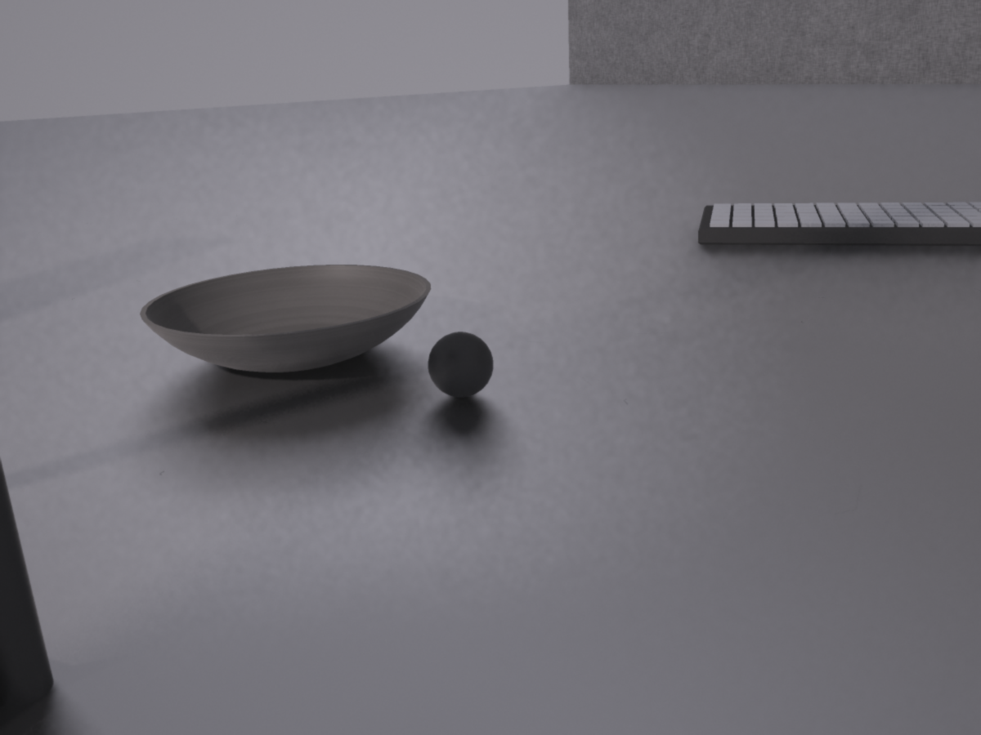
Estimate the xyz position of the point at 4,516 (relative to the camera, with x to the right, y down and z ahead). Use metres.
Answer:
(-0.126, 0.039, 0.236)

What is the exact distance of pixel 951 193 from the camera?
991mm

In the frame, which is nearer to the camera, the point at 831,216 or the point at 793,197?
the point at 831,216

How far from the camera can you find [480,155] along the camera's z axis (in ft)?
5.337

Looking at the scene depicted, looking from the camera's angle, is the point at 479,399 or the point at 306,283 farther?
the point at 306,283

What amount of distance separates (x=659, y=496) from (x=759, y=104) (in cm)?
260.8

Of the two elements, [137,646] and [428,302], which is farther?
[428,302]

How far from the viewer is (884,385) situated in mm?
450

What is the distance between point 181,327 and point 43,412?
0.331ft

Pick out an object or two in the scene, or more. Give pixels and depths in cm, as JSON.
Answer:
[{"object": "ball", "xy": [460, 364], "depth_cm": 44.2}]

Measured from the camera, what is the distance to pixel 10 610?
24.1cm

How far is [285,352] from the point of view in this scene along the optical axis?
47.2 centimetres

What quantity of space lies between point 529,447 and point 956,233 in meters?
0.516

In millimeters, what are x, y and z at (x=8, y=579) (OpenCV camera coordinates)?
(-126, 56, 239)

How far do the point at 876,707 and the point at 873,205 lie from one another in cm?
70.6

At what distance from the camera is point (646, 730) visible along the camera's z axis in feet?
0.750

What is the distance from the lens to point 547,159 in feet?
4.956

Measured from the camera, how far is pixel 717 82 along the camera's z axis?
4368mm
